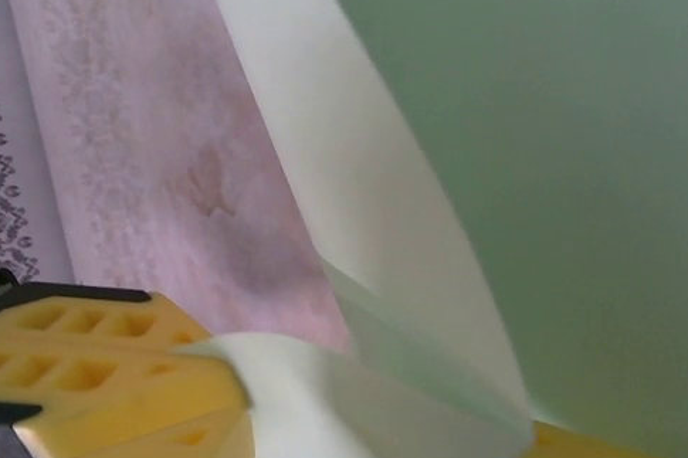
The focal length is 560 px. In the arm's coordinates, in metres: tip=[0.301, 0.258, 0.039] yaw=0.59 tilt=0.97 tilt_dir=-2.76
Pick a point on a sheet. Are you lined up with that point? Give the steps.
Sheet: pixel (542, 91)
Where the gripper would land if lowered straight down: (481, 380)
Gap right in the picture ≈ 0.010 m
Gap up in the picture ≈ 0.056 m
Picture right, in the arm's axes = (cos(yaw), sin(yaw)) = (cos(0.59), sin(0.59)) = (0.831, 0.556)
Picture up, in the arm's axes = (-sin(yaw), cos(yaw)) = (-0.556, 0.831)
Move = gap right × picture right + gap up × picture up = 0.010 × (0.831, 0.556) + 0.056 × (-0.556, 0.831) = (-0.023, 0.052) m
New position = tip + move = (0.301, 0.258) + (-0.023, 0.052) = (0.278, 0.310) m
Length of the move = √((-0.023)² + 0.052²) = 0.057 m
Lined up (within 0.02 m)? 0.057 ≥ 0.02, so no
